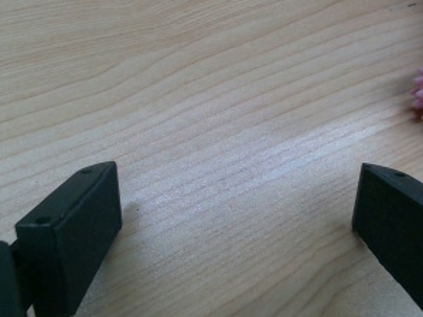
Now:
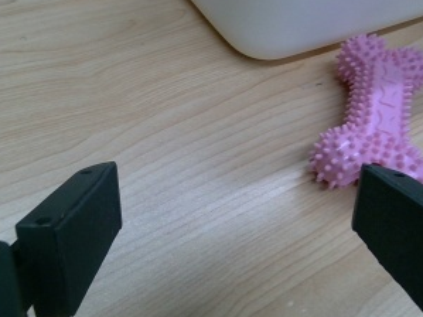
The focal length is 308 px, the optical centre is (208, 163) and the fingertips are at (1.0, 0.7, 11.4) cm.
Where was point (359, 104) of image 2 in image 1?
out of view
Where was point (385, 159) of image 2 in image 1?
out of view
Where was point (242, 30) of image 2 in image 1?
out of view
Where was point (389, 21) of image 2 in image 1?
out of view
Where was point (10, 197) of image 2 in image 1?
[26, 129]
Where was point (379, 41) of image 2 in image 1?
out of view
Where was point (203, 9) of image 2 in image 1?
out of view
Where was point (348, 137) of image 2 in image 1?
out of view
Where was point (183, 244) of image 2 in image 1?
[243, 193]
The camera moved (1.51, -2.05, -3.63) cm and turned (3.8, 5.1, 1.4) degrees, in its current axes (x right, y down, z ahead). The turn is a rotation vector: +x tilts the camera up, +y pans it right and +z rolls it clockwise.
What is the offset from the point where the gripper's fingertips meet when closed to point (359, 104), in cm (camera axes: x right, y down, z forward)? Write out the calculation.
Match in image 1: out of view, so can't triangulate
Depth ≈ 17.2 cm
Right of the camera = (x - centre x) × depth / focal length = (359 - 208) × 17.2 / 308 = 8.4 cm
Down from the camera = (y - centre y) × depth / focal length = (104 - 163) × 17.2 / 308 = -3.3 cm
Offset = (right, down, depth) - fingertips = (8.4, -3.3, 17.2) - (1.0, 0.7, 11.4) = (7.4, -4.0, 5.8) cm
Between the fingers? no
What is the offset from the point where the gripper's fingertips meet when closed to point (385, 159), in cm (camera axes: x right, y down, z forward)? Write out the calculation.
Match in image 1: out of view, so can't triangulate
Depth ≈ 14.7 cm
Right of the camera = (x - centre x) × depth / focal length = (385 - 208) × 14.7 / 308 = 8.4 cm
Down from the camera = (y - centre y) × depth / focal length = (159 - 163) × 14.7 / 308 = -0.2 cm
Offset = (right, down, depth) - fingertips = (8.4, -0.2, 14.7) - (1.0, 0.7, 11.4) = (7.4, -0.9, 3.3) cm
Between the fingers? no
